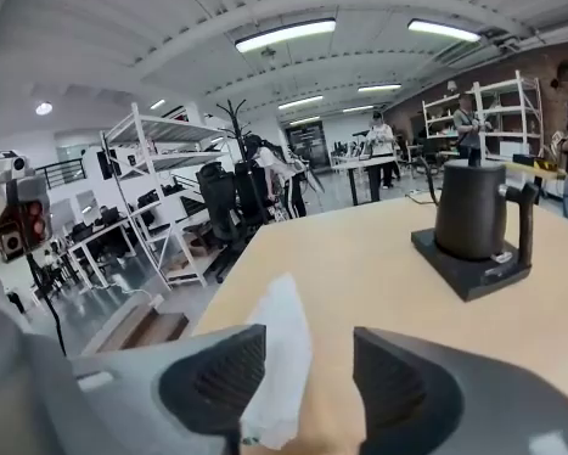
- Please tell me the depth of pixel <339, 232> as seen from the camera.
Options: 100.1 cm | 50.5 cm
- 50.5 cm
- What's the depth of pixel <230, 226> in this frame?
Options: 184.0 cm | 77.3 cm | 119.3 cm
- 184.0 cm
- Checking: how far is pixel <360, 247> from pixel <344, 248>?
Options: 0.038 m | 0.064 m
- 0.038 m
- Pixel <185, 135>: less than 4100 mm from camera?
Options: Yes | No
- Yes
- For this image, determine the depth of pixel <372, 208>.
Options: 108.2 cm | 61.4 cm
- 61.4 cm
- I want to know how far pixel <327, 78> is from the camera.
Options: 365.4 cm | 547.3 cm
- 365.4 cm
